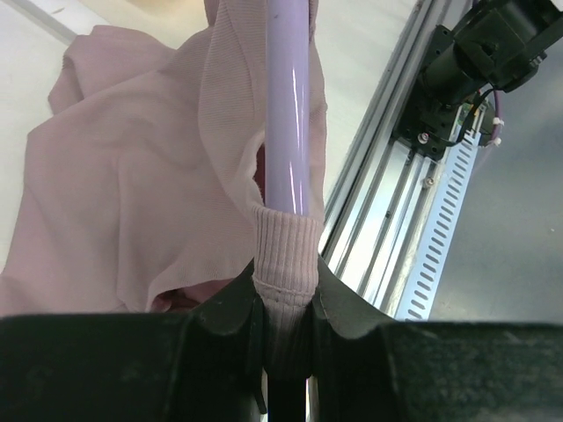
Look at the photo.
depth separation the spot at (315, 272) to the spot at (179, 222) ... 190mm
true distance the spot at (280, 51) to the spot at (315, 272) ... 61mm
the spot at (362, 100) depth estimate ... 411mm
distance camera to the spot at (121, 135) ... 294mm
